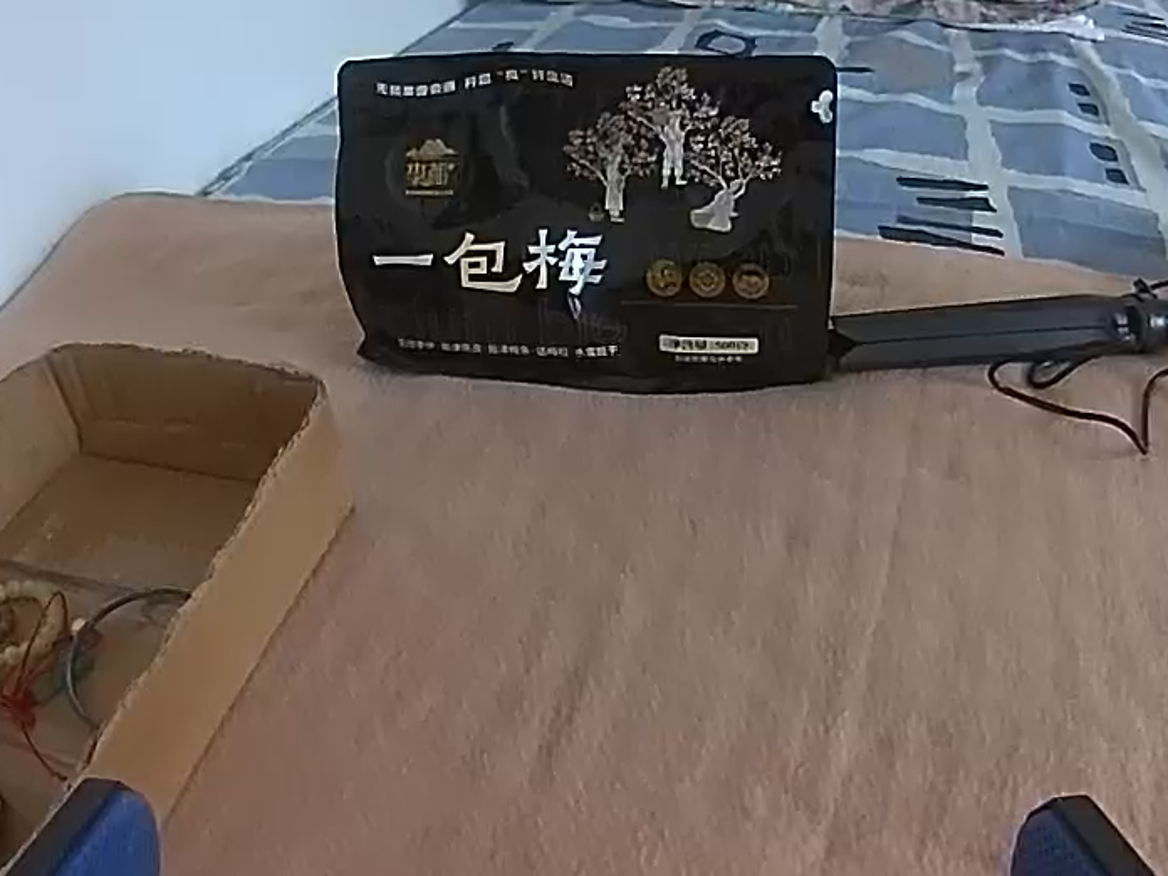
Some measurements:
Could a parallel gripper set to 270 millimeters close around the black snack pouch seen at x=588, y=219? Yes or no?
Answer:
Yes.
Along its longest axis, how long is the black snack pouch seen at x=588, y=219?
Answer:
234 millimeters.
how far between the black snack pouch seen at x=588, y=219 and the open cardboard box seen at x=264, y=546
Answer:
219 millimeters.
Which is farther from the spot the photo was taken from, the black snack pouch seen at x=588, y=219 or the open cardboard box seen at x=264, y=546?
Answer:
The black snack pouch.
